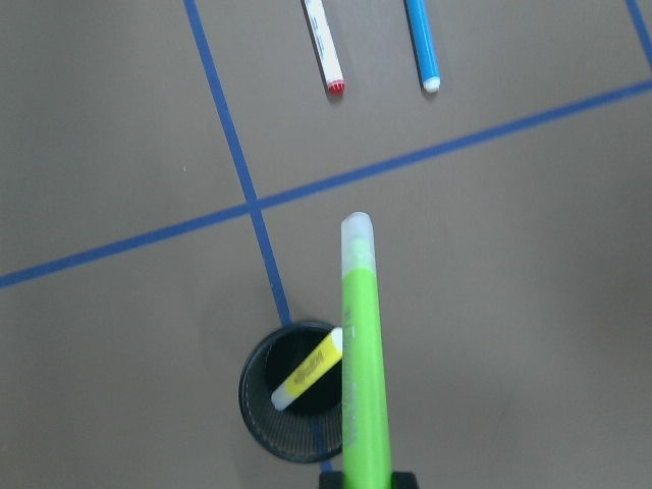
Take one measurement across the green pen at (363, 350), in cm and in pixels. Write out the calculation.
Real size ≈ 1.4 cm
Edges: (343, 351), (381, 350)
Apparent size = √((381 - 343)² + (351 - 350)²) = 38 px
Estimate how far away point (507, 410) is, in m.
0.41
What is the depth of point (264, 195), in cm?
42.3
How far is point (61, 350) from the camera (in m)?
0.41
